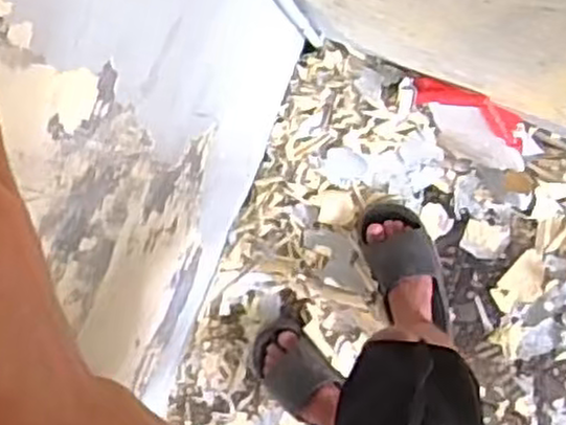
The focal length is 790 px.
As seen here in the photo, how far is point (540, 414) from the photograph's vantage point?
133.2 cm

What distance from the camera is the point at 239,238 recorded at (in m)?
1.342

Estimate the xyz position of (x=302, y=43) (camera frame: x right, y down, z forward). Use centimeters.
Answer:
(3.1, -26.7, 124.3)

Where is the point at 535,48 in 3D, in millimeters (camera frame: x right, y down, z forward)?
(236, -154, 713)

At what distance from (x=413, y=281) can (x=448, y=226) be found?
0.500 ft

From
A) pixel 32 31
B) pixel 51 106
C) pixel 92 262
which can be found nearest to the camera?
pixel 32 31

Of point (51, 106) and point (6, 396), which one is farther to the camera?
point (51, 106)

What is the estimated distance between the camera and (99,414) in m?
0.267

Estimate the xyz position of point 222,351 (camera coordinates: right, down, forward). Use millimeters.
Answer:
(-100, 235, 1392)

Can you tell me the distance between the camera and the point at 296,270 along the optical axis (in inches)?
52.68

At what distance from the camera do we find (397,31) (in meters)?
0.917

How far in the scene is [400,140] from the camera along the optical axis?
129.3 cm

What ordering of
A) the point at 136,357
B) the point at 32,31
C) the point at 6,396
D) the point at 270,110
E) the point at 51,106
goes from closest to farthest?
the point at 6,396
the point at 32,31
the point at 51,106
the point at 136,357
the point at 270,110

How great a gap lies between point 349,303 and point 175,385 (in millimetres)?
331

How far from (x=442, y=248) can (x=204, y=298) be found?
413 mm

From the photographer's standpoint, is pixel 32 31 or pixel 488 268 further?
pixel 488 268

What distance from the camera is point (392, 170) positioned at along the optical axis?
1.322m

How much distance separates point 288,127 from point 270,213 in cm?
14.7

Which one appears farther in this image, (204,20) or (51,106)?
(204,20)

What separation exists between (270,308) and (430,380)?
26.51 inches

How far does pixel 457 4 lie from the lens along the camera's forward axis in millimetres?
677

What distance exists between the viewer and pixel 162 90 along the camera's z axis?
0.685 m

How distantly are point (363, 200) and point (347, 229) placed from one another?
56mm
